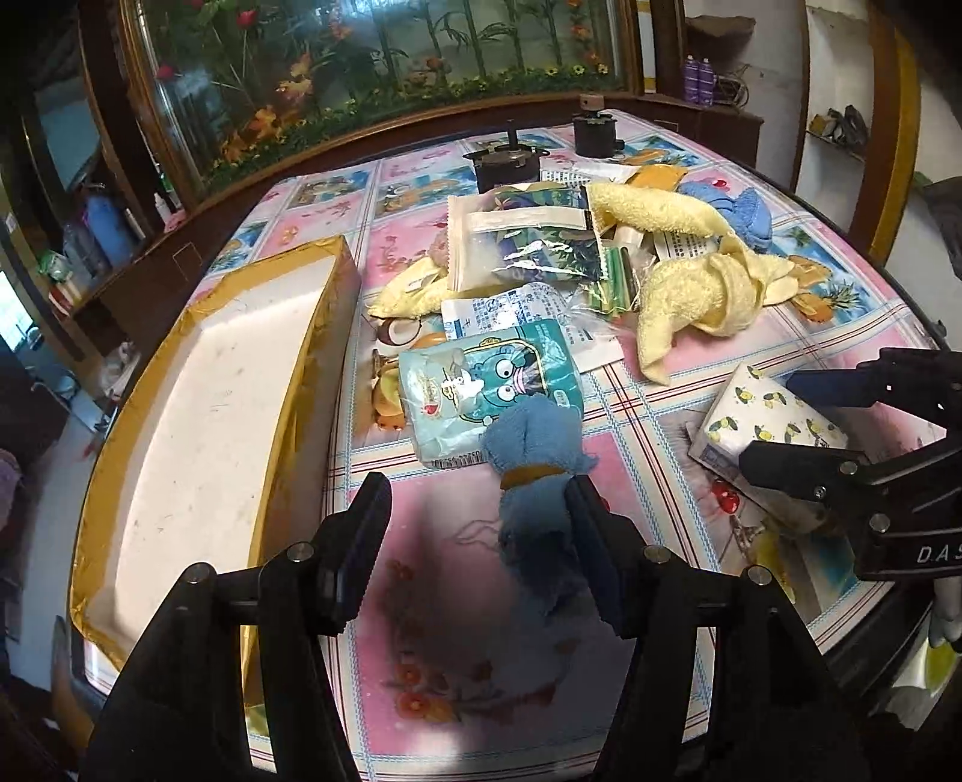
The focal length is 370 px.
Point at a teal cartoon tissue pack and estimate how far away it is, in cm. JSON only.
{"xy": [481, 384], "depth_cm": 16.2}
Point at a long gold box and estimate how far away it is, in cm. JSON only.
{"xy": [199, 421], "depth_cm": 21.3}
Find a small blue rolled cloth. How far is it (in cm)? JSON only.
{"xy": [533, 475], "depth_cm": 12.6}
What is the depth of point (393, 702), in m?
0.10
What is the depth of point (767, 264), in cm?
18.2
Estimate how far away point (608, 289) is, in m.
0.18
